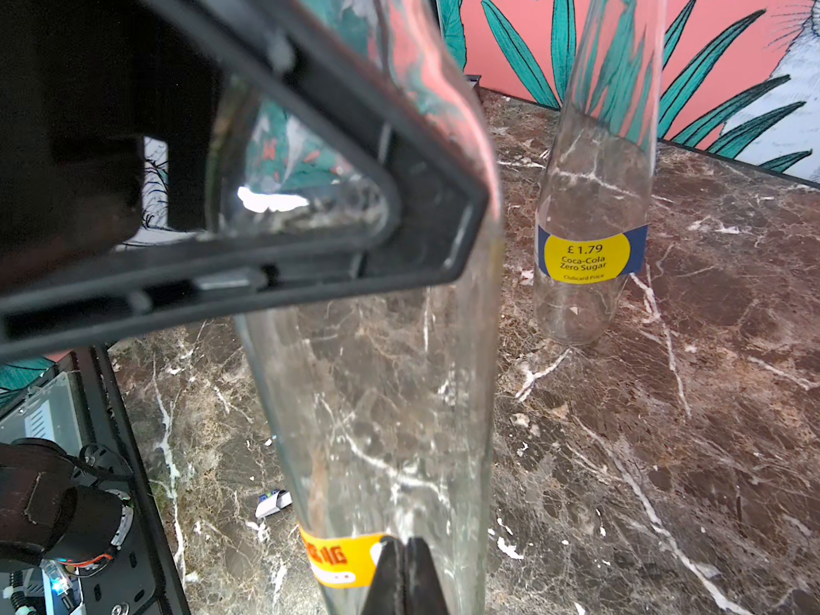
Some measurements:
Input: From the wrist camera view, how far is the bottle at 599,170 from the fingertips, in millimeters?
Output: ~232 mm
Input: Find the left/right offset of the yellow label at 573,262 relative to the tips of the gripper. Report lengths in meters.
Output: Right by 0.124 m
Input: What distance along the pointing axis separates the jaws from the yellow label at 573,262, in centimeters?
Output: ~20.7 cm
